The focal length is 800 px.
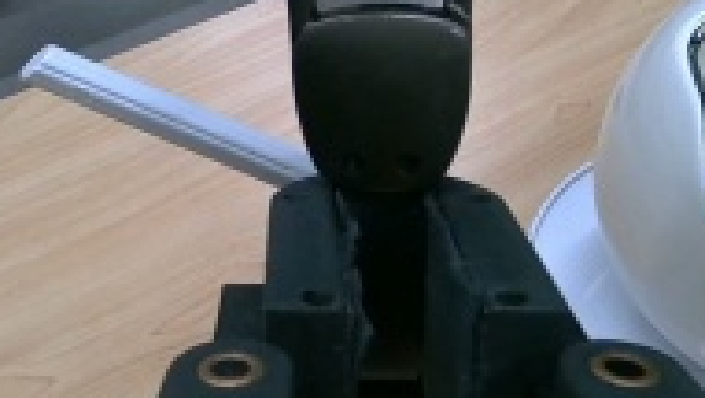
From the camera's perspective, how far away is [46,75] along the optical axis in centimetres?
11.8

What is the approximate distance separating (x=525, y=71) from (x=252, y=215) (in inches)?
6.01

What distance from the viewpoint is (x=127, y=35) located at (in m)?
1.603

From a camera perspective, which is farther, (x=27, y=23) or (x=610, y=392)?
(x=27, y=23)

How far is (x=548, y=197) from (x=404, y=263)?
0.674ft

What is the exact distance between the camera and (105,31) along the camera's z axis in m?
1.627

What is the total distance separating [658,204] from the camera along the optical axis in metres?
0.204

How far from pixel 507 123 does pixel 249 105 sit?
12.1 centimetres

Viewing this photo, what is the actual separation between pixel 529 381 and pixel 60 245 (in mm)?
278

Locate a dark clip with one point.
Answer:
(378,97)

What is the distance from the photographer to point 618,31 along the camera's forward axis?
1.338 feet

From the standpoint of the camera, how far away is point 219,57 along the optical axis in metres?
0.419

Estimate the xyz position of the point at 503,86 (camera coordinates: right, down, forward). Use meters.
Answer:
(0.070, -0.053, 0.381)

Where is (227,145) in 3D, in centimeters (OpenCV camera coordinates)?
(-1.8, -0.7, 11.1)

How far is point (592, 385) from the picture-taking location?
71 mm

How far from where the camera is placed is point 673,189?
0.652 ft

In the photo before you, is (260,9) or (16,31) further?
(16,31)

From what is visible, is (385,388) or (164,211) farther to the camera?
(164,211)
